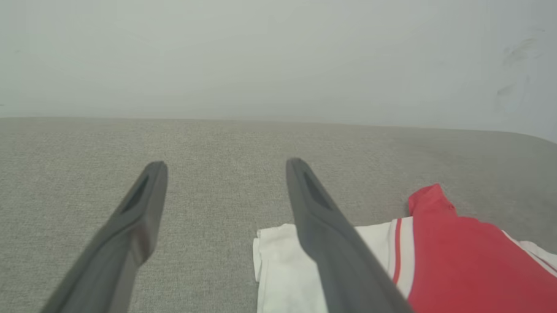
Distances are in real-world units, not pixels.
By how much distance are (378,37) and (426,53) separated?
0.405 ft

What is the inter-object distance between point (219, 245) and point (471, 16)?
69.8 cm

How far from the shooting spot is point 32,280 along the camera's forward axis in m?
0.20

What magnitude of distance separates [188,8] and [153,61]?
12.0 centimetres

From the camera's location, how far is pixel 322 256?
77 mm

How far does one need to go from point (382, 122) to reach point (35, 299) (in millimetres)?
721

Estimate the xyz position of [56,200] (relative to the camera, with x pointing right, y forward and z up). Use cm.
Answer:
(-21.4, 26.3, -4.3)

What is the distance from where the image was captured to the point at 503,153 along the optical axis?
0.51 metres

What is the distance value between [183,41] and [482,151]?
53.7cm

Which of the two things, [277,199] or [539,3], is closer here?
[277,199]

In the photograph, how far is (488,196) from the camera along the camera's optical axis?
1.273 ft

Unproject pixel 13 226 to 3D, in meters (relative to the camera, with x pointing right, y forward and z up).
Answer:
(-0.229, 0.231, -0.061)

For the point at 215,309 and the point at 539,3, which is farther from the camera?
the point at 539,3

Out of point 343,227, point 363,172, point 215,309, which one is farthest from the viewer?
point 363,172

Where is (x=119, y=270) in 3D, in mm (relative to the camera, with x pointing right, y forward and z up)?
(-36, 64, -26)

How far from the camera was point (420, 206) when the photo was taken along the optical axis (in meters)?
0.30

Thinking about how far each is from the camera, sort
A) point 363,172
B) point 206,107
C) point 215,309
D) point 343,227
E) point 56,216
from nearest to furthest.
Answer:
point 343,227 < point 215,309 < point 56,216 < point 363,172 < point 206,107

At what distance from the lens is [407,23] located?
0.62 metres

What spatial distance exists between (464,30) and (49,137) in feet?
2.60

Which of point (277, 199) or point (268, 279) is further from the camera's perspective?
point (277, 199)

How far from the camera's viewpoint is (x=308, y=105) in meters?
0.68

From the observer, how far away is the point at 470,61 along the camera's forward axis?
2.326 feet

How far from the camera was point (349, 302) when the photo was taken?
0.07 metres
